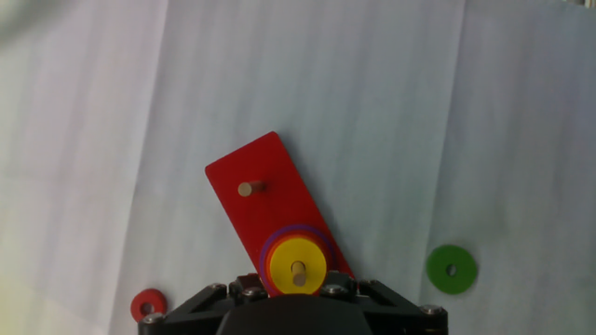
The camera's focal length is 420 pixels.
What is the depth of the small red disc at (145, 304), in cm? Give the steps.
True size ≈ 2.5 cm
Opposite edges: (130, 309), (165, 298)
Size in pixels = √((165 - 130)² + (309 - 298)²) = 37 px
Distance = focal length · true size / size in pixels = 420 · 2.5 / 37 = 28.4 cm
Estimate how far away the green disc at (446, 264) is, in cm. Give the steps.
True size ≈ 3.6 cm
Opposite edges: (433, 251), (469, 287)
Size in pixels = √((469 - 433)² + (287 - 251)²) = 51 px
Distance = focal length · true size / size in pixels = 420 · 3.6 / 51 = 29.6 cm
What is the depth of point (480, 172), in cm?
31.1
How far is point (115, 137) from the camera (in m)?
0.31
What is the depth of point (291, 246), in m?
0.27
